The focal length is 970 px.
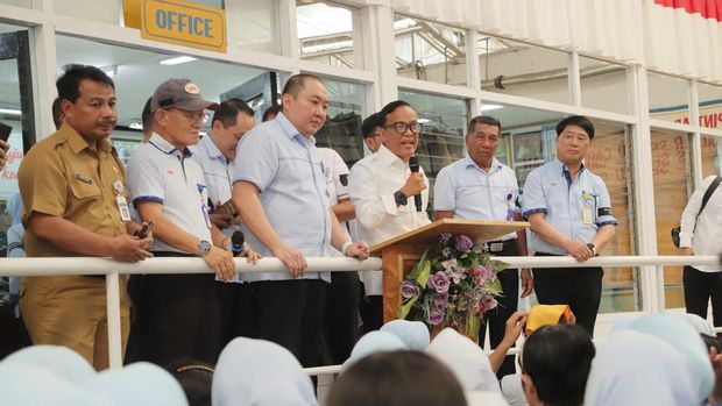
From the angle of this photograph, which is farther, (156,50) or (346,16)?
(346,16)

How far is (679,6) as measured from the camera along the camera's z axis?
27.4 feet

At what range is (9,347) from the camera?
10.6 feet

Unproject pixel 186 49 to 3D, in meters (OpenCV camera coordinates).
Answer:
(-0.93, -0.82, 5.16)

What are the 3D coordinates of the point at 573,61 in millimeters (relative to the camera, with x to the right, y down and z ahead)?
(1701, -1137, 7734)

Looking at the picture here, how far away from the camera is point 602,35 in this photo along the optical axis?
7.71 metres

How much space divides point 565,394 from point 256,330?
64.8 inches

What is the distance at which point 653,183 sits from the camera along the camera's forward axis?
8.53 meters

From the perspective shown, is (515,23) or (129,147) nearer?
(129,147)

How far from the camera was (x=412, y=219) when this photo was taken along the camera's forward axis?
13.6 ft

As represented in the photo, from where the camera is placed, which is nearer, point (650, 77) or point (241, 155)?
point (241, 155)

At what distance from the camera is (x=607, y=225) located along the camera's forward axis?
16.1 feet

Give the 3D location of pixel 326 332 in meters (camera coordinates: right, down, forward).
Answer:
(-0.14, 0.53, 3.99)

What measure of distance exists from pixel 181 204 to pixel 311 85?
74 centimetres

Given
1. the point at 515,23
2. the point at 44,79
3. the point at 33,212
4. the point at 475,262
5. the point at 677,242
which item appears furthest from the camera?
the point at 515,23

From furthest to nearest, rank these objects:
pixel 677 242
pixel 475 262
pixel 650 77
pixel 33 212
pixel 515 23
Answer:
1. pixel 650 77
2. pixel 515 23
3. pixel 677 242
4. pixel 475 262
5. pixel 33 212

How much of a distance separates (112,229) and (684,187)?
6.94 meters

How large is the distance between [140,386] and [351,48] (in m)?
5.19

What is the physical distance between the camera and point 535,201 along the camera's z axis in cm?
495

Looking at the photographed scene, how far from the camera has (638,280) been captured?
26.7 ft

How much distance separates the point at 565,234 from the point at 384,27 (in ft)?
6.90

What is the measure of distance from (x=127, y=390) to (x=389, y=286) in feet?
7.42

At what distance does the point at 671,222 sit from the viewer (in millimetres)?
8641
